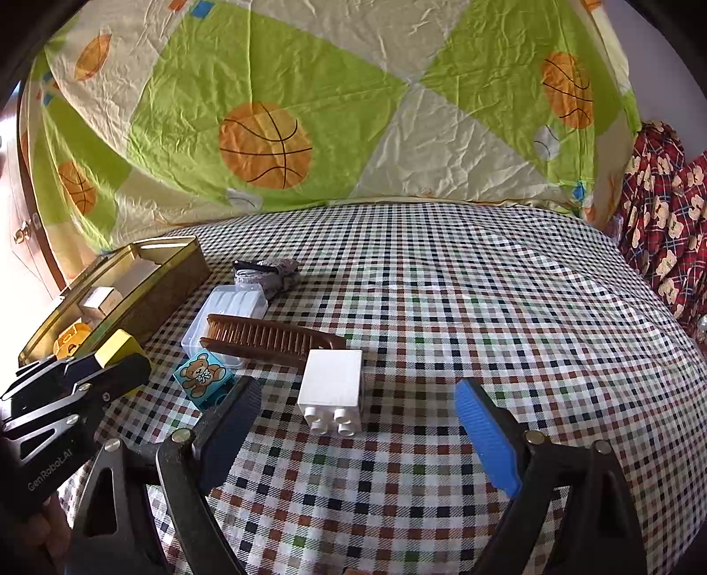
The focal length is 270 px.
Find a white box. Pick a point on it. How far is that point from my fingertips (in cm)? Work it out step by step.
Where the fingertips would meet: pixel (359, 379), depth: about 12.9 cm
White box: pixel (330, 400), depth: about 13.0 cm
Ahead = object depth - fingertip depth = 13.0 - 12.9 = 0.1 cm
Right of the fingertips: about -1.4 cm
Down from the fingertips: about 1.2 cm
Distance = sqrt(ahead^2 + right^2 + down^2) = sqrt(0.1^2 + (-1.4)^2 + 1.2^2) = 1.8 cm
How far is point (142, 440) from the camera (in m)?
0.132
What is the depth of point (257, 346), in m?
0.169
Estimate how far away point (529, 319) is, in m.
0.202
